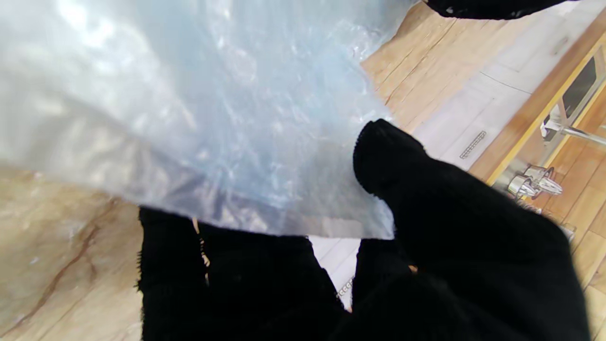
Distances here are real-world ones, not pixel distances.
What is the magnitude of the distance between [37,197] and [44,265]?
4.6 centimetres

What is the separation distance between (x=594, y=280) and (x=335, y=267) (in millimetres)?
335

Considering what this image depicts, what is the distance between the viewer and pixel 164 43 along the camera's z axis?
92 millimetres

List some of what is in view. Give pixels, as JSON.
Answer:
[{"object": "film", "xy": [200, 124]}]

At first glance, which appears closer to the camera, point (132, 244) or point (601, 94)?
point (132, 244)

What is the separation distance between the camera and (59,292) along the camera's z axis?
0.141 meters

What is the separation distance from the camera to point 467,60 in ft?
1.388

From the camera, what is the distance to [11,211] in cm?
9.8

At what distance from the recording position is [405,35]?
0.226 m

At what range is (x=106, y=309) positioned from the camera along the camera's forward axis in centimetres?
18.0

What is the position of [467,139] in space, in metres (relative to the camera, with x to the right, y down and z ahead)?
(0.307, -0.057, 0.481)

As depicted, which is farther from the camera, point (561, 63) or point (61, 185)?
point (561, 63)

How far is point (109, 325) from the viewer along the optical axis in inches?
7.77

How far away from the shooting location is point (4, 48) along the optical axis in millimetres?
68

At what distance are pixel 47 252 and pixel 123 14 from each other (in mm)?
116

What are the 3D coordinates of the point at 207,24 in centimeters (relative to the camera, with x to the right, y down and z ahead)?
(-3.7, -5.7, 10.1)

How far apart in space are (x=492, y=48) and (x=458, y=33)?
26.0 centimetres

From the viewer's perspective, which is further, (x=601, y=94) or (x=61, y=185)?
(x=601, y=94)
